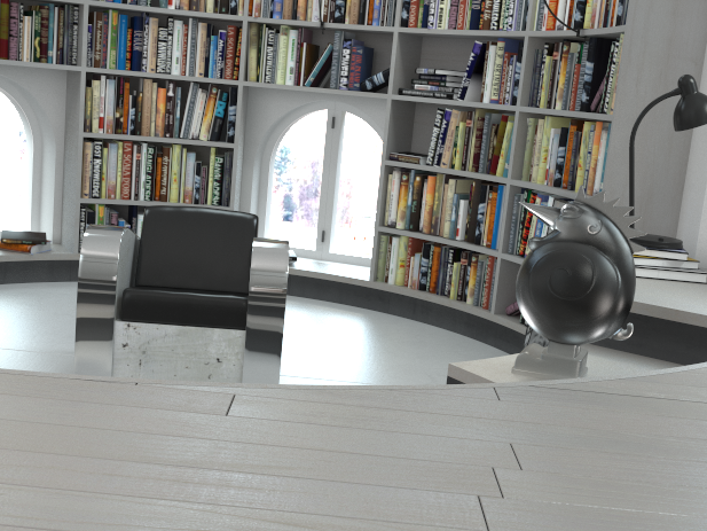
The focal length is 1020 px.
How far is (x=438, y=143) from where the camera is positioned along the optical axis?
5.80 metres

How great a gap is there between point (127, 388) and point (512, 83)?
3923mm

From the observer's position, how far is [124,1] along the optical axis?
598 centimetres

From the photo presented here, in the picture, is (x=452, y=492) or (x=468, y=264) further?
(x=468, y=264)

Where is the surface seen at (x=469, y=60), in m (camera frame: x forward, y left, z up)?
(5.62, -0.63, 1.12)

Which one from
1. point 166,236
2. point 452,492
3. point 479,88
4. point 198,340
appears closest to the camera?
point 452,492

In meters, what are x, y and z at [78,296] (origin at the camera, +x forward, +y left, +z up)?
(3.94, 1.08, -0.12)

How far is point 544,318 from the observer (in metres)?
2.87

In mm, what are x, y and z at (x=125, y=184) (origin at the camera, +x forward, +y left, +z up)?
(6154, 1389, 495)

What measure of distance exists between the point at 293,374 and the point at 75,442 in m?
3.00

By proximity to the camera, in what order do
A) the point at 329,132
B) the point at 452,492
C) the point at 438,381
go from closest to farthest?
1. the point at 452,492
2. the point at 438,381
3. the point at 329,132

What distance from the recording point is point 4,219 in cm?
2445

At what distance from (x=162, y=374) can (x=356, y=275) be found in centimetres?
238

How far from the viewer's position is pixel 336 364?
4.85 metres

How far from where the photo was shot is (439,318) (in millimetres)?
5831

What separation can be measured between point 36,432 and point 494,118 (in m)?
4.28

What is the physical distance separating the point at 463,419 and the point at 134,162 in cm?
458

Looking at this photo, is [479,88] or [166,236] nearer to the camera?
[166,236]

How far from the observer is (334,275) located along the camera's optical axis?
621cm

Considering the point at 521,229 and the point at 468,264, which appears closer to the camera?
the point at 521,229

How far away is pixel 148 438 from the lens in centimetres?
167

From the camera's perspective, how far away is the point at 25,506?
1.37 m

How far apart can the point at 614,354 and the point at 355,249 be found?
27.1m
